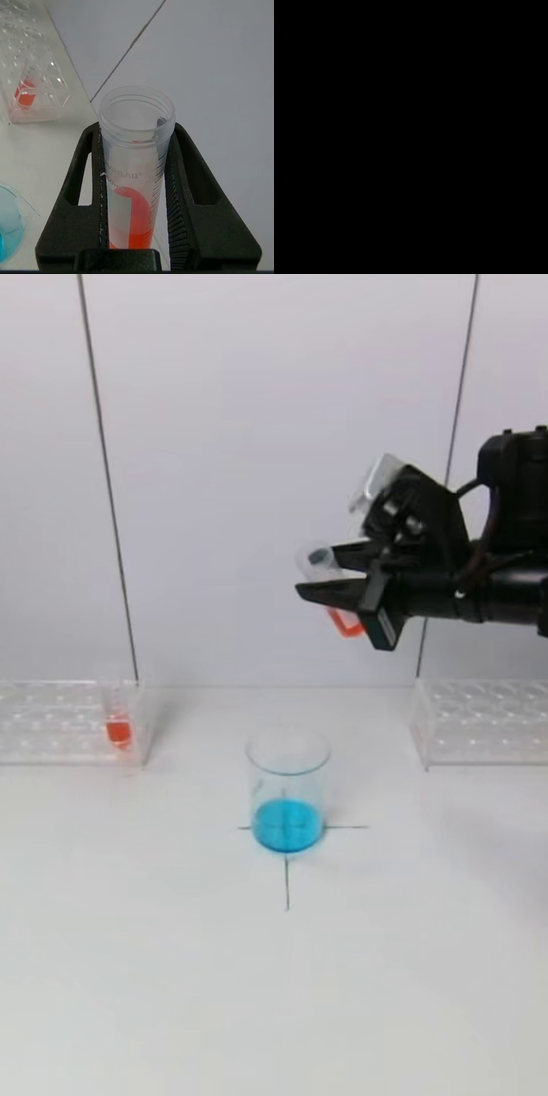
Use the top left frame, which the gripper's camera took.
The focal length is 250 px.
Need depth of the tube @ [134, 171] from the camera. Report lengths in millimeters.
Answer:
Around 113 millimeters
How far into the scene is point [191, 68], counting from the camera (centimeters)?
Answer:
Around 35.2 centimeters
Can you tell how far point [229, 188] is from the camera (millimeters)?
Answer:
Around 331 millimeters
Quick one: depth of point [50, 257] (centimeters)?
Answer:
Around 6.6 centimeters
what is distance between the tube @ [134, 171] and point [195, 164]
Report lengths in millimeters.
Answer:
Around 27 millimeters
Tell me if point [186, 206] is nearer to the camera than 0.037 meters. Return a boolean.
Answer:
False
